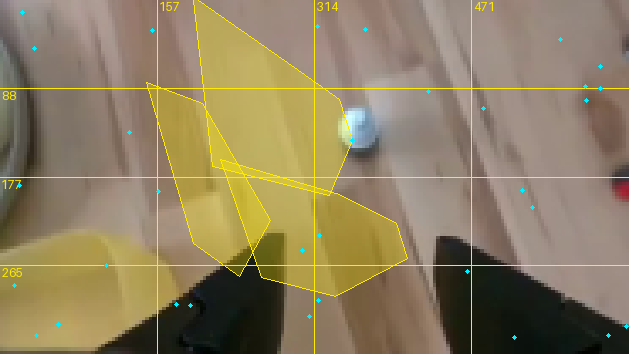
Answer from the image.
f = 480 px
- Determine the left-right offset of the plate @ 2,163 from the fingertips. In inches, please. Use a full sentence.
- With respect to the gripper tips, the lateral displacement of the plate @ 2,163 is 7.3 inches to the left.
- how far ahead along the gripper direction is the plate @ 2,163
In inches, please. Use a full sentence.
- Along the gripper's pointing direction, the plate @ 2,163 lies ahead of the fingertips by 5.7 inches.
